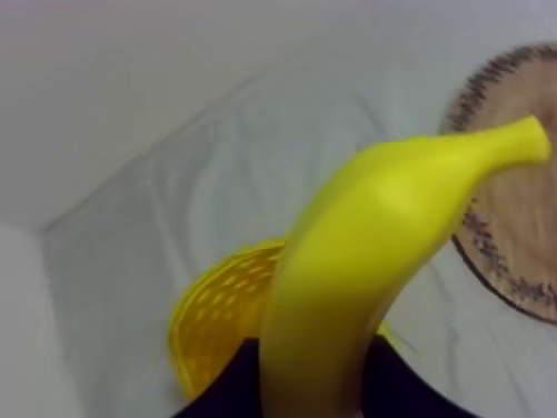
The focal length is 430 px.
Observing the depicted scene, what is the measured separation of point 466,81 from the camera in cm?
45.4

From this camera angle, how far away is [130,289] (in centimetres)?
56.1

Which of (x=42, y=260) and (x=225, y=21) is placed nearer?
(x=225, y=21)

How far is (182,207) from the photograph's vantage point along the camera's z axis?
55.8cm

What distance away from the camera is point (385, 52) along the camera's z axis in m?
0.499

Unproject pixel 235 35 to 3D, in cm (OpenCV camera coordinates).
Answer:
(-5.3, -20.7, 48.1)

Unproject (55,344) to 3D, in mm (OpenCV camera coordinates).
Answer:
(-315, 187, 523)

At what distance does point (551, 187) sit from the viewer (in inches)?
15.38

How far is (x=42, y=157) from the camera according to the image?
507 millimetres

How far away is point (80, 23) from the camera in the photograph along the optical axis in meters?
0.379

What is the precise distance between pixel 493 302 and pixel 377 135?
22.7 centimetres

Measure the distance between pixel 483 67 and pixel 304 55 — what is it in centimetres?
22.9

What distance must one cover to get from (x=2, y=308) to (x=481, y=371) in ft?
1.894

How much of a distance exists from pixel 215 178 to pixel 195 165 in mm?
39

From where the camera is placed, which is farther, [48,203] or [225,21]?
[48,203]

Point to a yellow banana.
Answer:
(364,256)

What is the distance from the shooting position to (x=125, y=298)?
1.840ft
